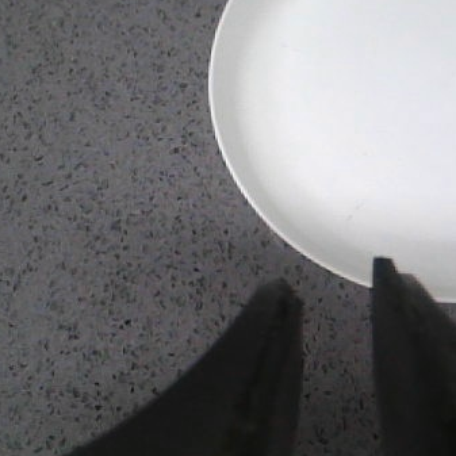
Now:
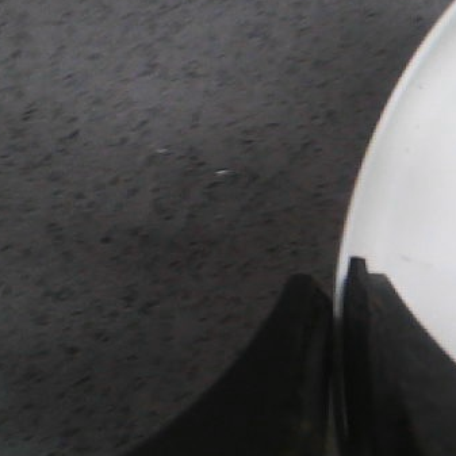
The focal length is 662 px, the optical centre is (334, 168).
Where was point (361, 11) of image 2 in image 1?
out of view
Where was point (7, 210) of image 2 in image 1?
[128, 5]
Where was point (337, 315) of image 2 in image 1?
on the gripper
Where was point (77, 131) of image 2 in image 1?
out of view
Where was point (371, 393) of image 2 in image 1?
on the gripper
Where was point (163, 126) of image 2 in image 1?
out of view
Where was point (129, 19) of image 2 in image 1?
out of view
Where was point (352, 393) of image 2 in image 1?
on the gripper
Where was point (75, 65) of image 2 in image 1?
out of view
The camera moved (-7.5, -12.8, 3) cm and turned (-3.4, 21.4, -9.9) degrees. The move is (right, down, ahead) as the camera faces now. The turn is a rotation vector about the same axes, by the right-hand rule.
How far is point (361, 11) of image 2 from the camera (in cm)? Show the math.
In image 1: out of view, so can't triangulate
Depth ≈ 28.1 cm
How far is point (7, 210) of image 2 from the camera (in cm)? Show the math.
In image 1: (128, 5)
Lens distortion: small
With the camera's turn undone = (128, 5) rotated by (3.4, -21.4, 9.9) degrees = (-156, -143)
Shift in y = -143 − 210 = -353 px
Pixels from centre = -143 − 168 = -311 px
Depth = (focal length × move down − pixels from centre × move ahead) ÷ shift = (662 × (-12.8) − (-311) × 3) ÷ (-353) = (-8473.6 − (-933)) ÷ (-353) = -7540.6 ÷ (-353) = 21.4 cm
